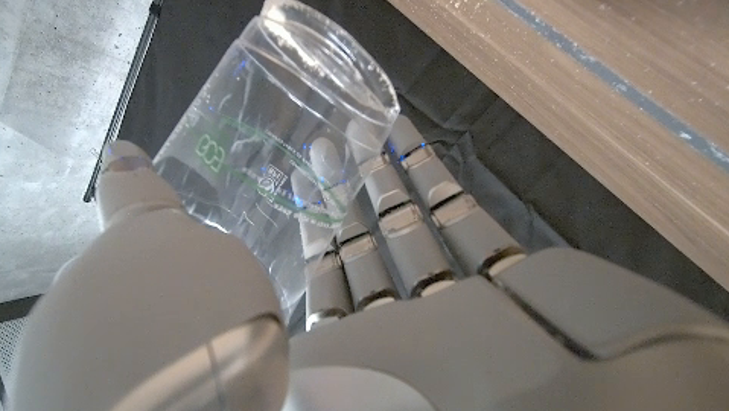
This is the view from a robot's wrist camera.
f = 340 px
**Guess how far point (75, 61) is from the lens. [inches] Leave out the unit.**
32.0

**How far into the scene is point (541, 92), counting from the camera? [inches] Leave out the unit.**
12.9

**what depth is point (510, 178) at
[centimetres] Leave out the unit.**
47.3

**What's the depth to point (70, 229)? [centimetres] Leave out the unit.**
115.3

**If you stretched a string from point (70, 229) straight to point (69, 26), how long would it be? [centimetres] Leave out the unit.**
74.4

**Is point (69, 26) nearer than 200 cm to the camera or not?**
Yes

